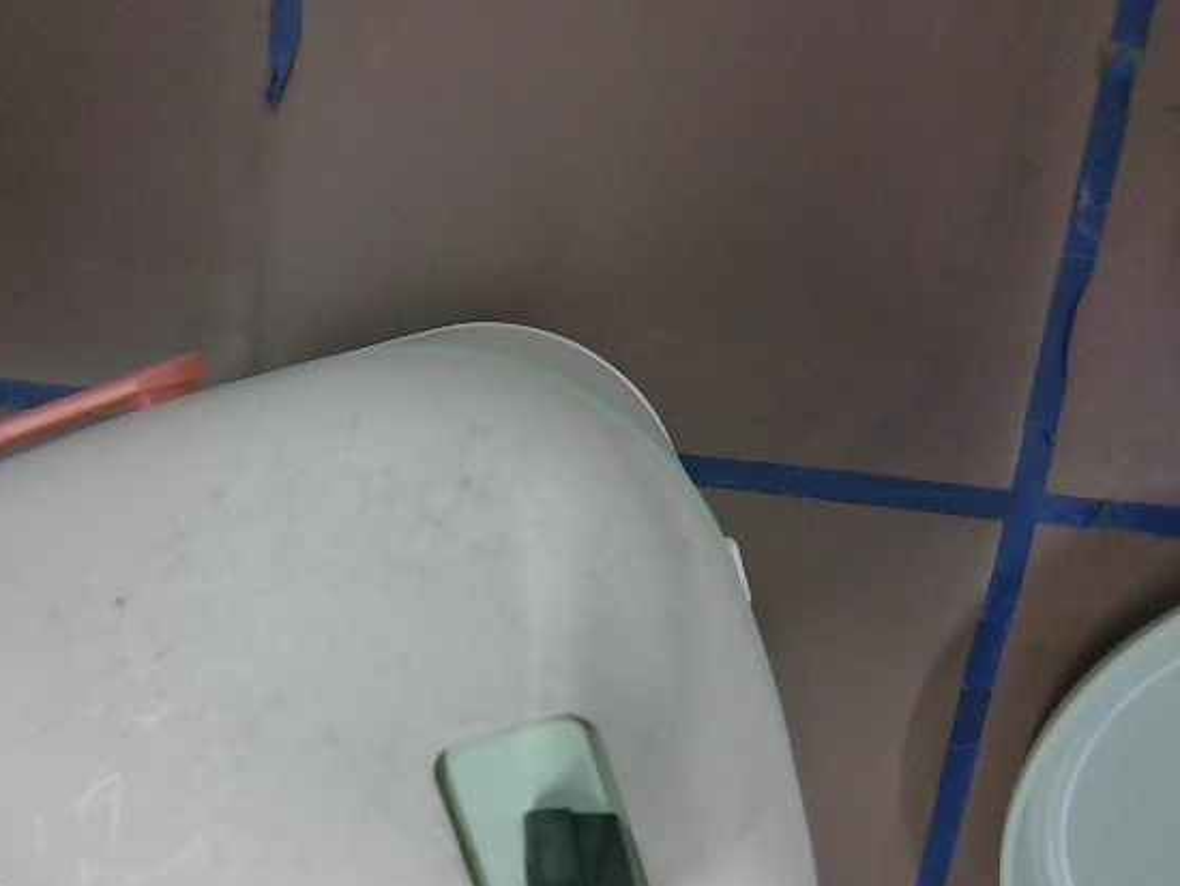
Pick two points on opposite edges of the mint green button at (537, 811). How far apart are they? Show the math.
True size ~ 2.6 cm
Edge pixels: (459, 840), (612, 784)
Apparent size = sqrt((612 - 459)**2 + (840 - 784)**2) = 163 px
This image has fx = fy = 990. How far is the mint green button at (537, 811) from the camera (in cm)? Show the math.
Distance from the camera = focal length * true size / apparent size = 990 * 2.6 / 163 = 15.8 cm
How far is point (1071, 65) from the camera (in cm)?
27.8
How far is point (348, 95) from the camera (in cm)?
30.2
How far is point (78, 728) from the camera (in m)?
0.156
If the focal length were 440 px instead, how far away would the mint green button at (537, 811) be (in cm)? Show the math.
Distance from the camera = focal length * true size / apparent size = 440 * 2.6 / 163 = 7.0 cm
